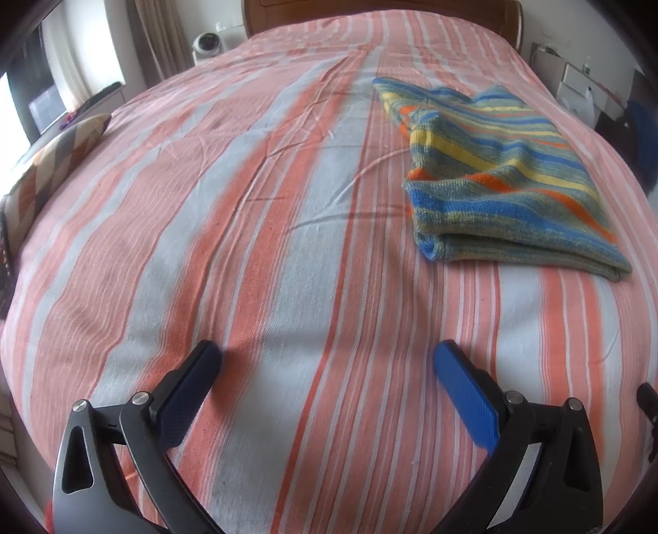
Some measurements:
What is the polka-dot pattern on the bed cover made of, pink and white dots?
The bed cover doesn't have polka dots; it has stripes.

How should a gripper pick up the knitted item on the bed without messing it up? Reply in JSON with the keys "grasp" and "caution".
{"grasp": "Pinch all the layers together at one edge and lift slowly", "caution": "Avoid catching only the top layer, which could unfold it or snag the knit"}

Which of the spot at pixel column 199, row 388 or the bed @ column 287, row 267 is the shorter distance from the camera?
The spot at pixel column 199, row 388

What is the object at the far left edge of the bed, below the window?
It looks like a pillow or cushion with a checked pattern.

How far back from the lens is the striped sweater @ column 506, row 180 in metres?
0.110 meters

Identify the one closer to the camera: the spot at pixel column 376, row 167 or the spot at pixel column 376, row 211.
The spot at pixel column 376, row 211

